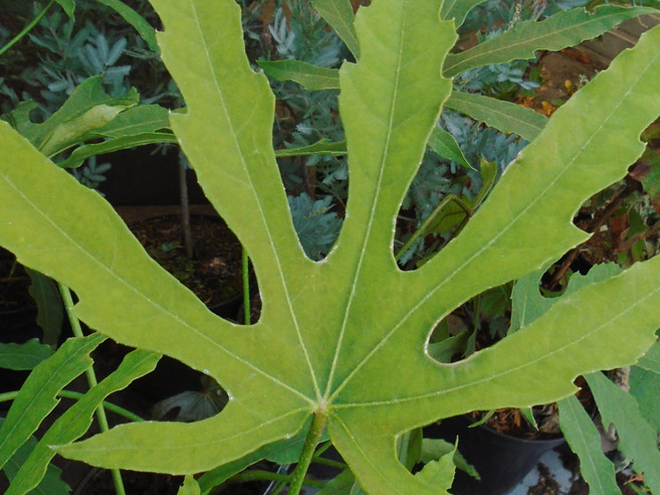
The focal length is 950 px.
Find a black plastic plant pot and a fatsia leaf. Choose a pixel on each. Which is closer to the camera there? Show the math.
Black plastic plant pot: at (490, 458), depth ≈ 90.9 cm
Fatsia leaf: at (542, 35), depth ≈ 69.2 cm
Compare the depths: 69.2 < 90.9
Answer: fatsia leaf
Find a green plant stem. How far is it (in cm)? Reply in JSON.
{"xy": [293, 491], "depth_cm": 46.0}
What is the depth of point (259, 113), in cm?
42.3
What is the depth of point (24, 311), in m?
1.008
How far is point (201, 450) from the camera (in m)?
0.427
